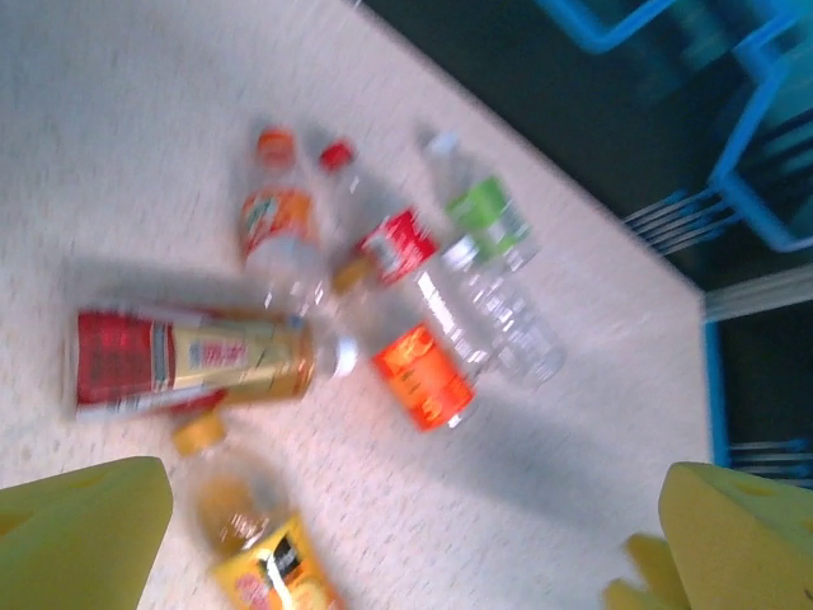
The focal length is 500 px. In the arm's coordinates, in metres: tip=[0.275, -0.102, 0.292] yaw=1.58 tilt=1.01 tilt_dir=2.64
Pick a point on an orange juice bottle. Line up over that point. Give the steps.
Orange juice bottle: pixel (267, 568)
Going straight down, the gripper lands at: (136, 486)
Offset right in the image ≈ 0.066 m
Offset up in the image ≈ -0.044 m
Image right, in the arm's axes = (cos(yaw), sin(yaw)) = (cos(1.58), sin(1.58)) = (-0.009, 1.000)
Image up, in the arm's axes = (-sin(yaw), cos(yaw)) = (-1.000, -0.009)
Move = offset right * image right + offset up * image up = 0.066 * (-0.009, 1.000) + (-0.044) * (-1.000, -0.009) = (0.043, 0.066) m
Target = tip + move = (0.275, -0.102) + (0.043, 0.066) = (0.318, -0.036) m
Distance to move = sqrt(0.043^2 + 0.066^2) = 0.079 m
Lined up already (within 0.02 m)? 0.079 >= 0.02, so no
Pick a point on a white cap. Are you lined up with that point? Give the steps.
White cap: pixel (346, 346)
Going straight down, the gripper lands at: (136, 486)
Offset right in the image ≈ 0.116 m
Offset up in the image ≈ 0.101 m
Image right, in the arm's axes = (cos(yaw), sin(yaw)) = (cos(1.58), sin(1.58)) = (-0.009, 1.000)
Image up, in the arm's axes = (-sin(yaw), cos(yaw)) = (-1.000, -0.009)
Move = offset right * image right + offset up * image up = 0.116 * (-0.009, 1.000) + 0.101 * (-1.000, -0.009) = (-0.102, 0.115) m
Target = tip + move = (0.275, -0.102) + (-0.102, 0.115) = (0.173, 0.013) m
Distance to move = sqrt((-0.102)^2 + 0.115^2) = 0.154 m
Lined up (within 0.02 m)? 0.154 >= 0.02, so no
